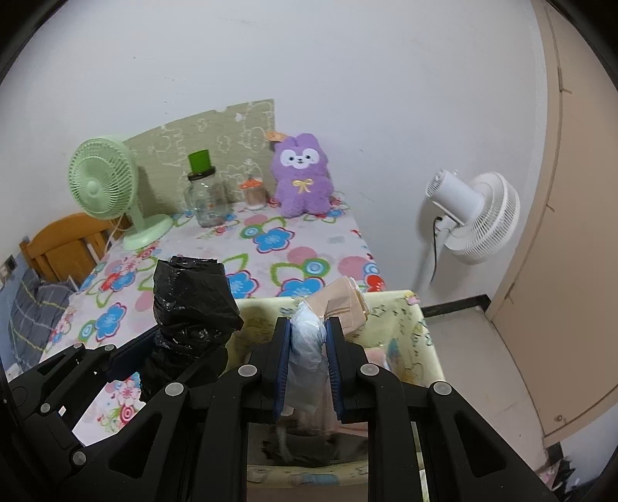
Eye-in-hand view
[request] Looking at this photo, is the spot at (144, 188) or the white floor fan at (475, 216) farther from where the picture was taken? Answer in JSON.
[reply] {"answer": "spot at (144, 188)"}
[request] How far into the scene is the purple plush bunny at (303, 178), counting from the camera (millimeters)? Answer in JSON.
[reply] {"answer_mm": 511}
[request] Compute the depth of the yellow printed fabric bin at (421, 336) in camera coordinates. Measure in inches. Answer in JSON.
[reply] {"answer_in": 6.6}
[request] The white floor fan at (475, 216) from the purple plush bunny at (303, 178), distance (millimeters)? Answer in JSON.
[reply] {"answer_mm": 459}
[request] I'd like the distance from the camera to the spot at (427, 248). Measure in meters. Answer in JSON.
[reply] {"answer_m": 0.820}
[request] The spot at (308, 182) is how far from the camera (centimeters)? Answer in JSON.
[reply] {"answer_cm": 51.3}
